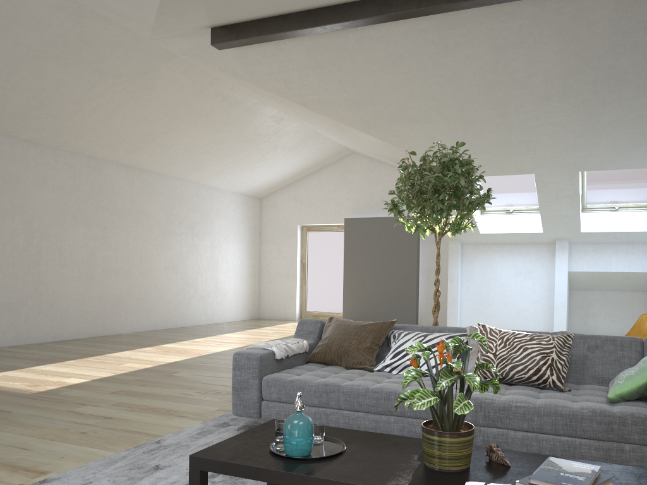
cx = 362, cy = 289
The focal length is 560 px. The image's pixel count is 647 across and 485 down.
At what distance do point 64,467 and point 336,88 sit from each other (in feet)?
17.2

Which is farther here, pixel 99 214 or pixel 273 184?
pixel 273 184

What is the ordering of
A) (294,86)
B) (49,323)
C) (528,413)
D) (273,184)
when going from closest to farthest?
(528,413), (294,86), (49,323), (273,184)

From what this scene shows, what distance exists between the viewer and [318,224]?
1239cm

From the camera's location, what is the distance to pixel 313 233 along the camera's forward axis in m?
12.7

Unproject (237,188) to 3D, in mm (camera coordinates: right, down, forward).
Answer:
(-2627, -2123, 11840)

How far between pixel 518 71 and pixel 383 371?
406 centimetres

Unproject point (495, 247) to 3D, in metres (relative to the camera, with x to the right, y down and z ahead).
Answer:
(2.40, -0.75, 10.08)

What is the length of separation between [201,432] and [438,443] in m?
2.06

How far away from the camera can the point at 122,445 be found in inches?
129

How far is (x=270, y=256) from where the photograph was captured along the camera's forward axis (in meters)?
12.9

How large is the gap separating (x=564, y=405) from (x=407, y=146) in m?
5.54

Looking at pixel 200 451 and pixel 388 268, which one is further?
pixel 388 268

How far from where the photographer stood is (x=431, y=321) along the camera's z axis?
11.4 m

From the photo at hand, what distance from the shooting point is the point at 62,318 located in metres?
8.19

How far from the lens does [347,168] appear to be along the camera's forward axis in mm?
12093

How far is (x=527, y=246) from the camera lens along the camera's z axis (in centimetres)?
987

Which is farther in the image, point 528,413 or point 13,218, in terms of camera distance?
point 13,218

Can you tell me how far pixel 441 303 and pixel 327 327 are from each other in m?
7.55

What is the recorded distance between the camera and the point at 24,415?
12.8ft

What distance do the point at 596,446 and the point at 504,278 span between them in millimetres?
7580

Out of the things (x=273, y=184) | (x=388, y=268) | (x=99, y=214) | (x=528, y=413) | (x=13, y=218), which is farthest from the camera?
(x=273, y=184)

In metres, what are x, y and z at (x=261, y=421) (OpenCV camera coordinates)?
(-0.69, 0.91, 3.84)
